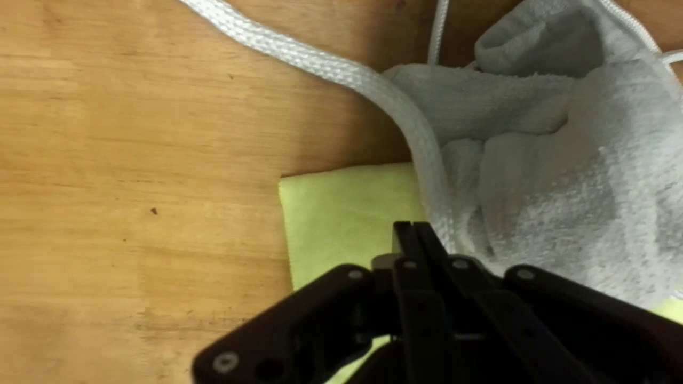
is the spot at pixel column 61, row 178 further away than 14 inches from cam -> Nope
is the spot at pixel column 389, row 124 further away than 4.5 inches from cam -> Yep
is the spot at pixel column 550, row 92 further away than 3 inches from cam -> Yep
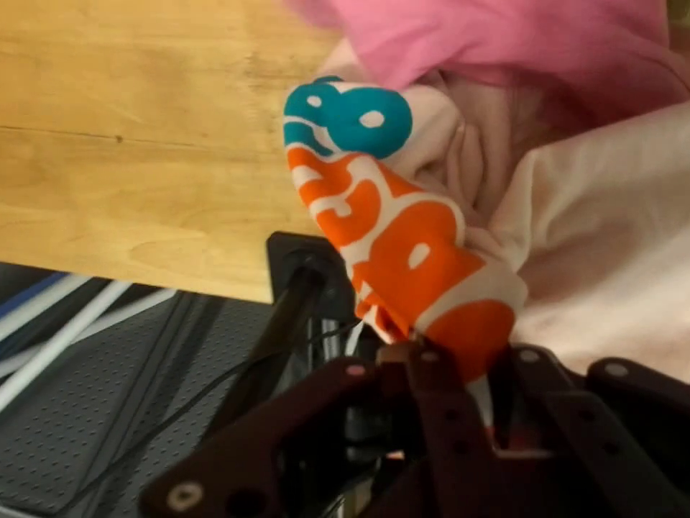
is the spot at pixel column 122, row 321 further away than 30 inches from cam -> Yep
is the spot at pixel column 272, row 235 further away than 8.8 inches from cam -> Yep
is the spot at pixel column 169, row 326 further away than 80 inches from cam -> Nope
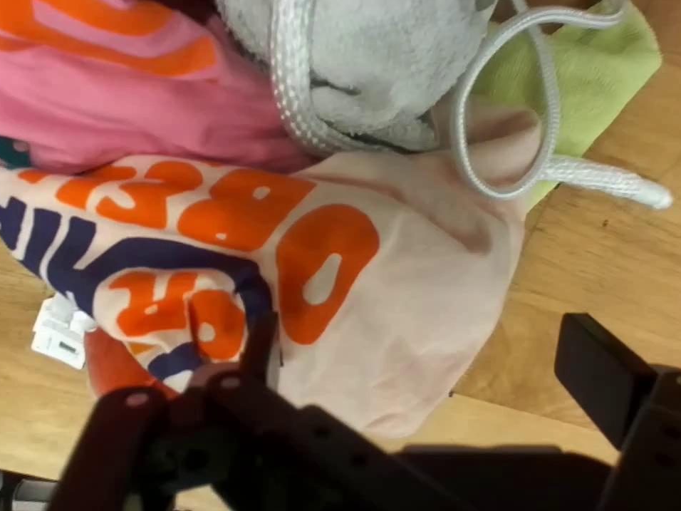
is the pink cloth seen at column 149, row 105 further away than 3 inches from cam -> Yep
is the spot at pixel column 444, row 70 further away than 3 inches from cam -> Yep
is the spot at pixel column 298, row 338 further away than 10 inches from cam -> Nope
